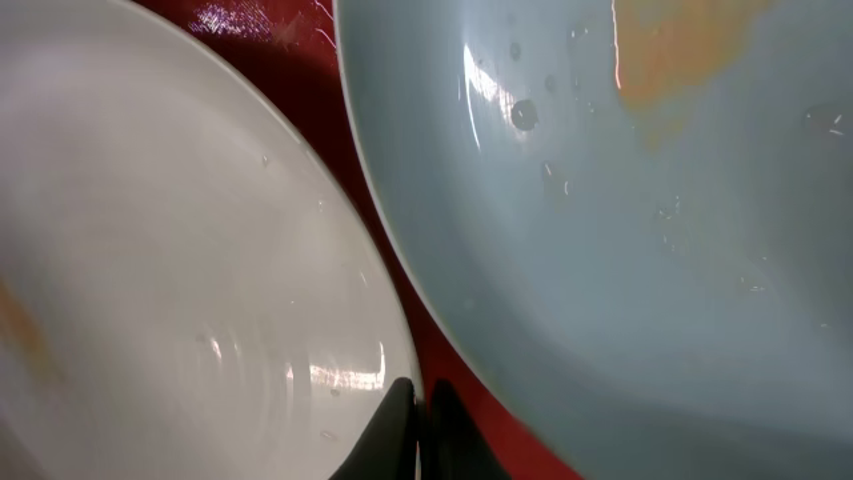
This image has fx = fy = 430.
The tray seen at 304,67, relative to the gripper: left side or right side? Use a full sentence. The tray seen at 304,67 is positioned to the gripper's left.
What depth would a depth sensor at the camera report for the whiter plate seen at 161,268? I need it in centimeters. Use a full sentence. Seen from the camera, the whiter plate seen at 161,268 lies at a depth of 11.5 cm.
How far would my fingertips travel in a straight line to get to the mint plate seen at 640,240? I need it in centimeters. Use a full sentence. Measured at the fingertips, my distance to the mint plate seen at 640,240 is 5.6 cm.
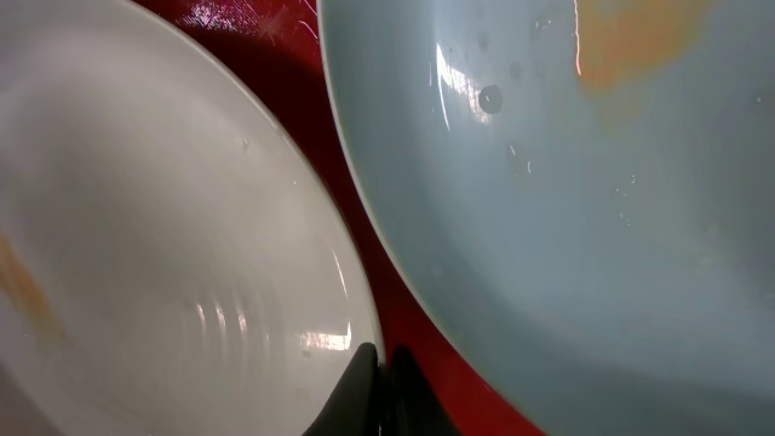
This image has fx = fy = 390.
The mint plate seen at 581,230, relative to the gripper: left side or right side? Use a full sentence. The mint plate seen at 581,230 is positioned to the gripper's right.
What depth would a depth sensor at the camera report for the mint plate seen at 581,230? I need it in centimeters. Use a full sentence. Seen from the camera, the mint plate seen at 581,230 lies at a depth of 8.1 cm.
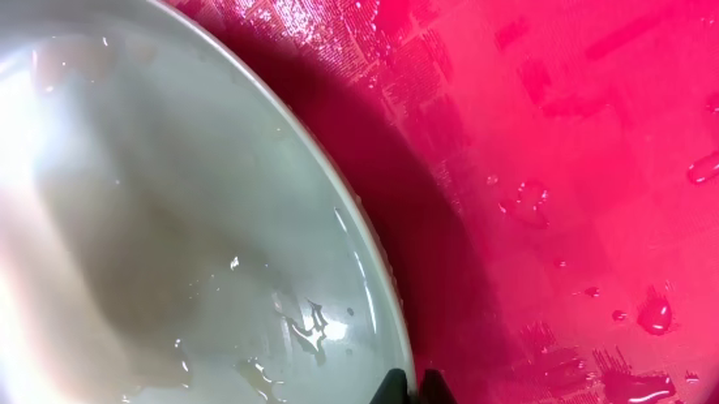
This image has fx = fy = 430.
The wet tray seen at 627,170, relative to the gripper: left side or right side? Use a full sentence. The wet tray seen at 627,170 is positioned to the gripper's right.
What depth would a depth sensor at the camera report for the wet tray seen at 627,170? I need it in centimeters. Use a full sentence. Seen from the camera, the wet tray seen at 627,170 lies at a depth of 8.2 cm.
